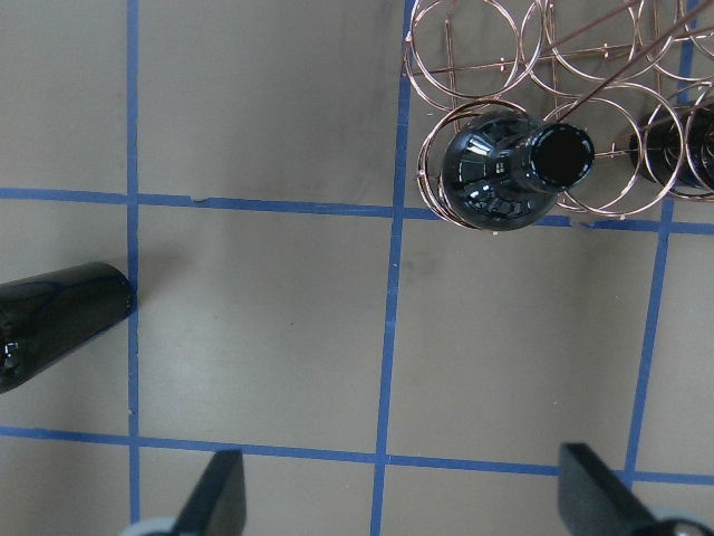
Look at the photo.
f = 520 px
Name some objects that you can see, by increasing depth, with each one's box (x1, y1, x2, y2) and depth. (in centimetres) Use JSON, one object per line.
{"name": "dark glass bottle", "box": [442, 111, 595, 231], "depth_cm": 26.0}
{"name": "dark glass bottle", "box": [0, 262, 133, 393], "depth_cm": 35.8}

